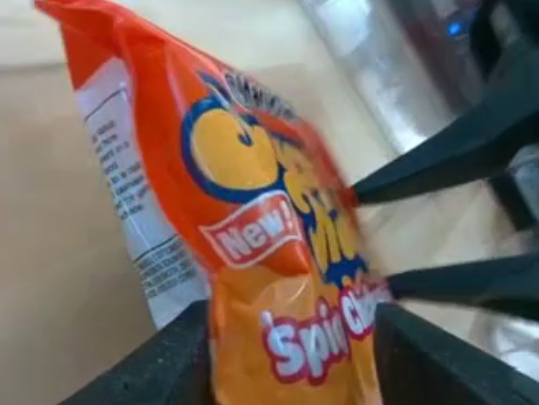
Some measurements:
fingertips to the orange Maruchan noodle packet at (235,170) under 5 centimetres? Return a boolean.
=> true
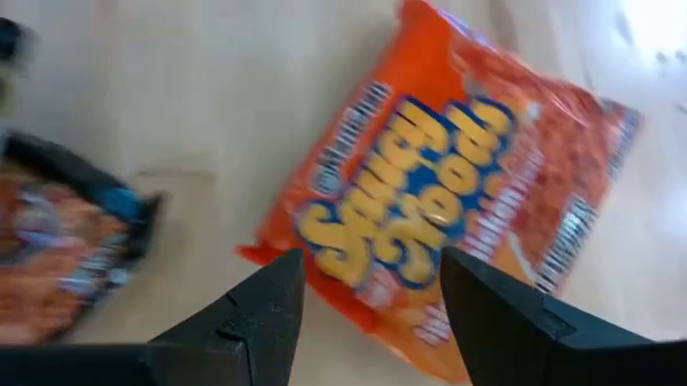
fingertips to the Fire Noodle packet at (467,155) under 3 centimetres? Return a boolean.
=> false
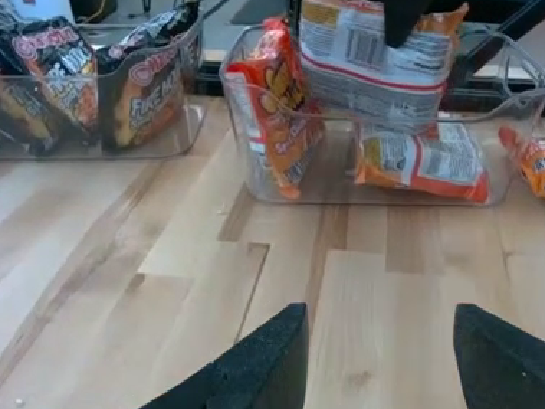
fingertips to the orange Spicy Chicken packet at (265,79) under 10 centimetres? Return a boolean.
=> false
